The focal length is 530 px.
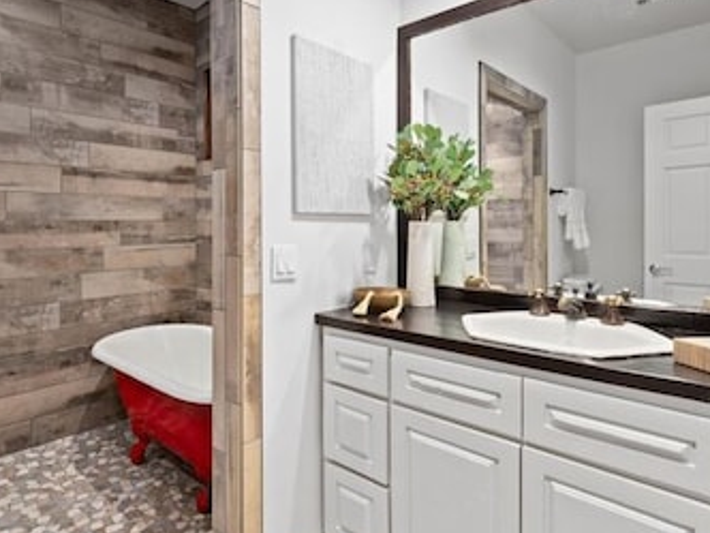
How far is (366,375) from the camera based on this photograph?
6.13 ft

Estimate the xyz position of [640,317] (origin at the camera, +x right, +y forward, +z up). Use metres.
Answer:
(0.91, 1.93, -0.15)

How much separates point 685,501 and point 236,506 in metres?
1.21

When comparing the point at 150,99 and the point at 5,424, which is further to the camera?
the point at 150,99

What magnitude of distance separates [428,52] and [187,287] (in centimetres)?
214

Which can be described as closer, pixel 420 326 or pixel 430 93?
pixel 420 326

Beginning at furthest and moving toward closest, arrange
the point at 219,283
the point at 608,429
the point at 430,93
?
the point at 430,93
the point at 219,283
the point at 608,429

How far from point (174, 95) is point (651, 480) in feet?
10.0

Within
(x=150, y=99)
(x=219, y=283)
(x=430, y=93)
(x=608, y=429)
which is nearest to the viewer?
(x=608, y=429)

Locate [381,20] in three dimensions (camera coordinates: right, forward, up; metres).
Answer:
(0.10, 2.25, 1.07)

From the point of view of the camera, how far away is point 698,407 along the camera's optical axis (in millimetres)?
1275

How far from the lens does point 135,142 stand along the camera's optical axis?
3.03 meters

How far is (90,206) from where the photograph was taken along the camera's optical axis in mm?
2825

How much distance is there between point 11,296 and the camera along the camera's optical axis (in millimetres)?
2515

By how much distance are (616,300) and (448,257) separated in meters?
0.66

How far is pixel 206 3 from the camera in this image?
10.5 feet

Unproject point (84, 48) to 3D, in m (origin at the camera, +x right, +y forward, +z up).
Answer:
(-1.52, 2.70, 1.22)

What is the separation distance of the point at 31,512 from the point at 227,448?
1095 millimetres

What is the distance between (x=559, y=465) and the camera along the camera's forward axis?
4.84 feet

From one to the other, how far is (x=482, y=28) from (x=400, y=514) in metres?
1.82

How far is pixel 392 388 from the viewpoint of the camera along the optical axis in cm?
181

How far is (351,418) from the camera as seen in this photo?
1.93m
